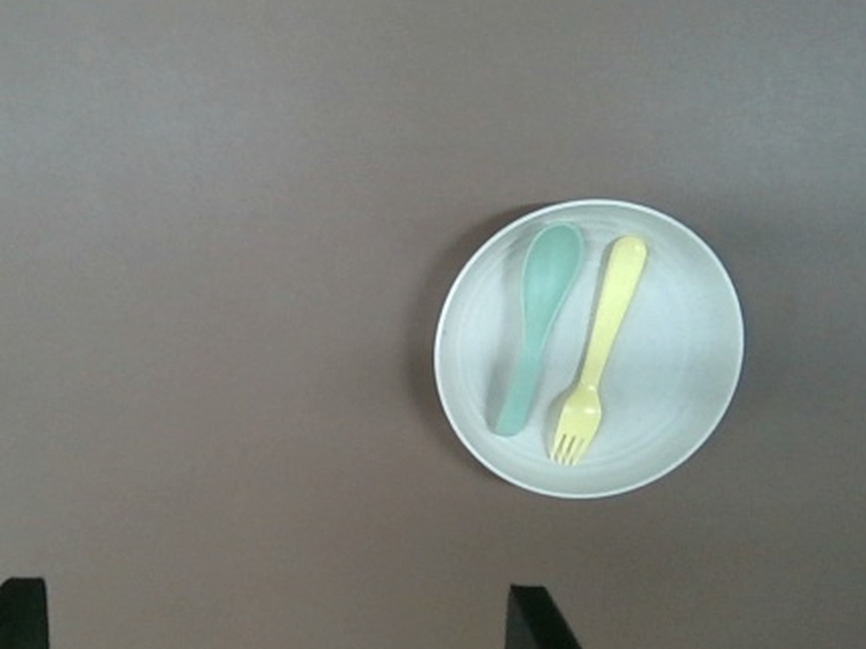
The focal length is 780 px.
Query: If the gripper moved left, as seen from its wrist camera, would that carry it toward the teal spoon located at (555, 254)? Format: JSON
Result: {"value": "no"}
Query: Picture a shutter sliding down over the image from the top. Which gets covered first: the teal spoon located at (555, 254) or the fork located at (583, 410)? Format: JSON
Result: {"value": "the teal spoon"}
